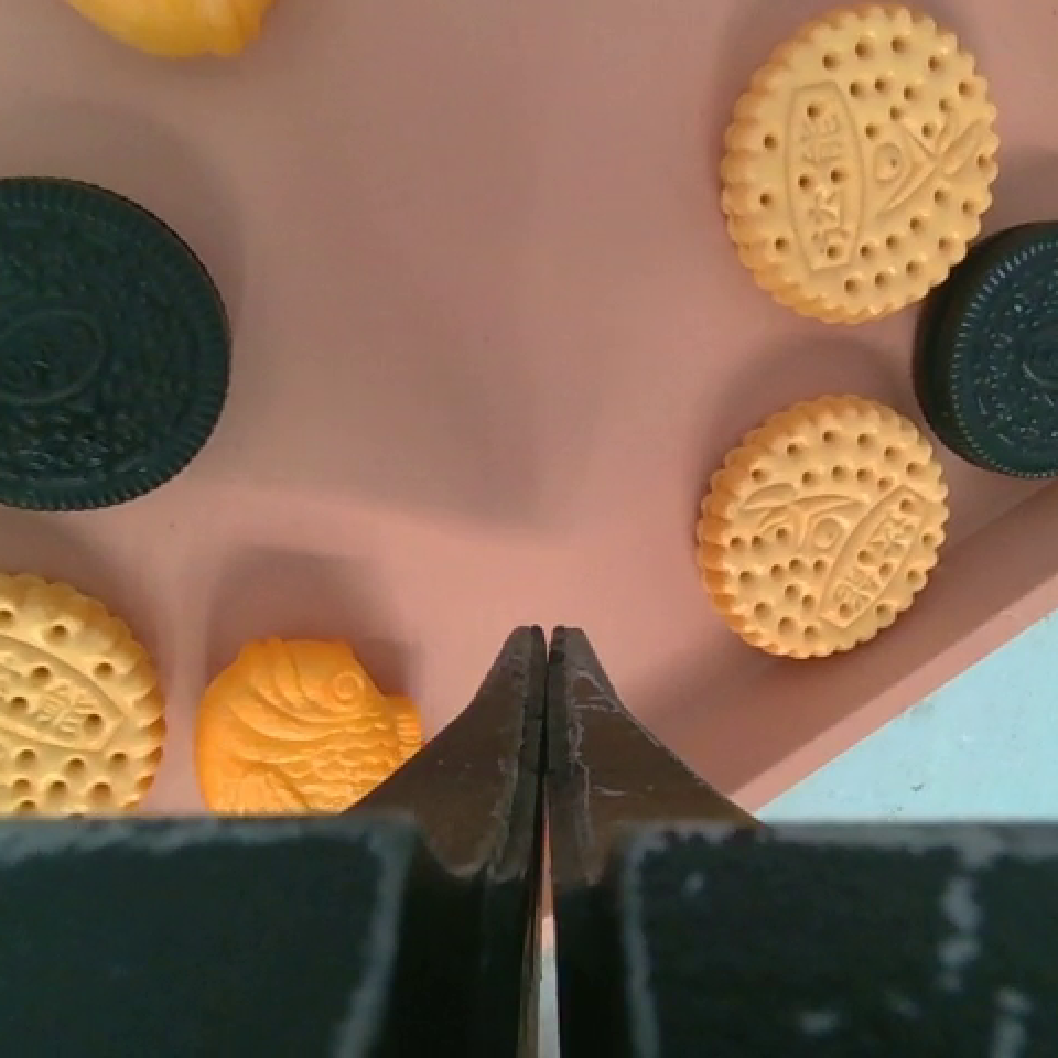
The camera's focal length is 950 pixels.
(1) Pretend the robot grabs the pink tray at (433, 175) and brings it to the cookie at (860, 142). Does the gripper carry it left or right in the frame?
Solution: right
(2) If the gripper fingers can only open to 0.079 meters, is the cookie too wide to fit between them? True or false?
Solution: false
